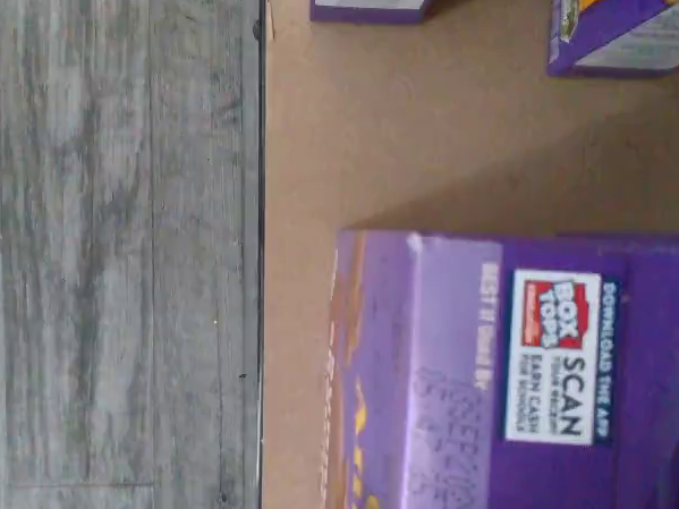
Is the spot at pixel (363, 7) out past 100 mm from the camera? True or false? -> True
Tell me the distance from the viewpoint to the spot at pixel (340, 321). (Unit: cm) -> 21.7
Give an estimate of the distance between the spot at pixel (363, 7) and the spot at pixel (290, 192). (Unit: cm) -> 8.1
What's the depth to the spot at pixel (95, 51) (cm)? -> 35.7
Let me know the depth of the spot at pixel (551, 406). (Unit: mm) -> 98
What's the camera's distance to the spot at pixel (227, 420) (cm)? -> 37.0
